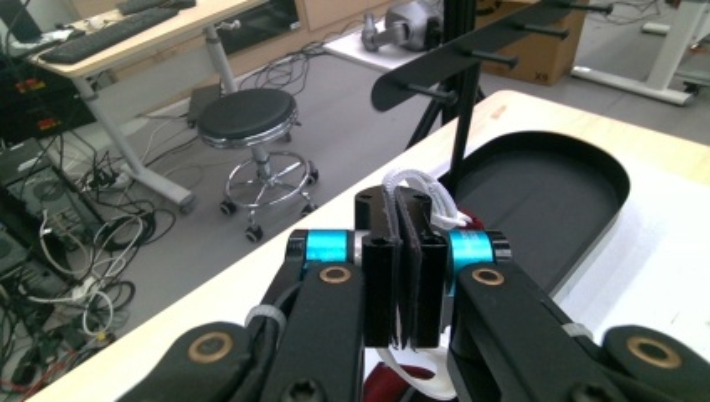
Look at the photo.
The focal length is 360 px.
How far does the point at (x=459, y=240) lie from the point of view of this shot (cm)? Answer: Maybe 8.3 centimeters.
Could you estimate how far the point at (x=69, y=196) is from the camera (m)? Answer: Roughly 1.250 meters.
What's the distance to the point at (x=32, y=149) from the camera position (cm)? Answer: About 131.2 centimeters.
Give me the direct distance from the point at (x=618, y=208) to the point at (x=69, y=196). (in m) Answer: 1.537 meters
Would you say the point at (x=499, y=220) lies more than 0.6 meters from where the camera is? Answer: No
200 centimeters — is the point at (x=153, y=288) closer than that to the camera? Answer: Yes
